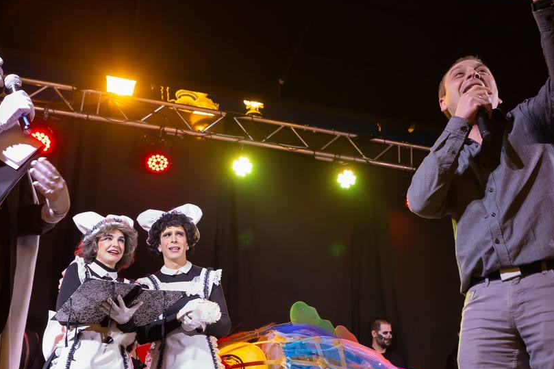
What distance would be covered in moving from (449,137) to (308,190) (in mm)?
5235

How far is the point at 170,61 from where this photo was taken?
22.6ft

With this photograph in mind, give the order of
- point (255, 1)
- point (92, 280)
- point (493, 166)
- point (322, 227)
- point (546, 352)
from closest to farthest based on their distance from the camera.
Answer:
point (546, 352)
point (493, 166)
point (92, 280)
point (255, 1)
point (322, 227)

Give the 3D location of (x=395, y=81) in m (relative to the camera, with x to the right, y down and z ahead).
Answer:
(1.35, -1.16, 7.15)

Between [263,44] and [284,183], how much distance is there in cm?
161

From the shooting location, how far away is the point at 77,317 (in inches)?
134

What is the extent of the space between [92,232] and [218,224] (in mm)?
2807

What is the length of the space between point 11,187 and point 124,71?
5.22 metres

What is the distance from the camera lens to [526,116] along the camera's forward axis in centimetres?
215

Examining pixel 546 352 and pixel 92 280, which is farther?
pixel 92 280

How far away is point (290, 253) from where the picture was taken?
276 inches

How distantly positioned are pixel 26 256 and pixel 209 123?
206 inches

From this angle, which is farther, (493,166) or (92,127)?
(92,127)

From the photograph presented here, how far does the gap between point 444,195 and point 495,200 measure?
0.62ft

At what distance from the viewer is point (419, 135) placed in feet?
26.9

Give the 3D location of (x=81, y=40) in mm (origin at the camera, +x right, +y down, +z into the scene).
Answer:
(-2013, -1490, 6619)

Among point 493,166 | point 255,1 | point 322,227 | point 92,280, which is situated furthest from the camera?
point 322,227

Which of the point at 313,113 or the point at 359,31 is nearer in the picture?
the point at 359,31

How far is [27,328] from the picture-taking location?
5.55 meters

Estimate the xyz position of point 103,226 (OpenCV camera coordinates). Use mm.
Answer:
(-1089, 269, 3992)

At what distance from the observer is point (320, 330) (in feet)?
19.7

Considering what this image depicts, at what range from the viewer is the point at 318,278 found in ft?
23.0

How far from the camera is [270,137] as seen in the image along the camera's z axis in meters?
7.12
